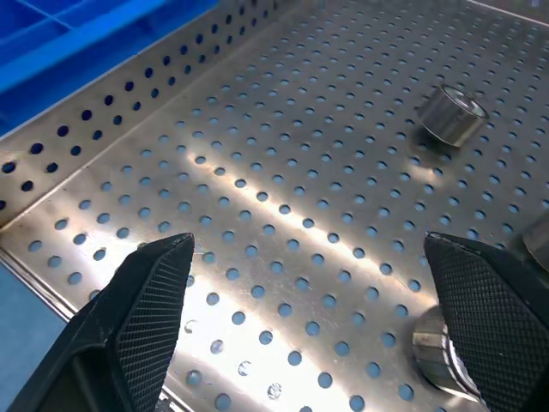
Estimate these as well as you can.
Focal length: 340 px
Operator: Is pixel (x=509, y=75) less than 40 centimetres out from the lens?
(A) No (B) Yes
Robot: (B) Yes
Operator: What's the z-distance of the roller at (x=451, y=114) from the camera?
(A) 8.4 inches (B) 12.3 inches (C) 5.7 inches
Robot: (A) 8.4 inches
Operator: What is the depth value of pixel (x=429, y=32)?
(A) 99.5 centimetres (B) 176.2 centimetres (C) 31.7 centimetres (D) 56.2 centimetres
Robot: (C) 31.7 centimetres
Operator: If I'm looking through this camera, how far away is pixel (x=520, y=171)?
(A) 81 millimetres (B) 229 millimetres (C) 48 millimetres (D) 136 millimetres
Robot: (B) 229 millimetres
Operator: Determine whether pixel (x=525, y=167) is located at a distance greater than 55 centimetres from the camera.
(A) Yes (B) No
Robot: (B) No
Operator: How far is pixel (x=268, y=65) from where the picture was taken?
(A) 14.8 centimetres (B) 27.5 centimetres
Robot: (B) 27.5 centimetres
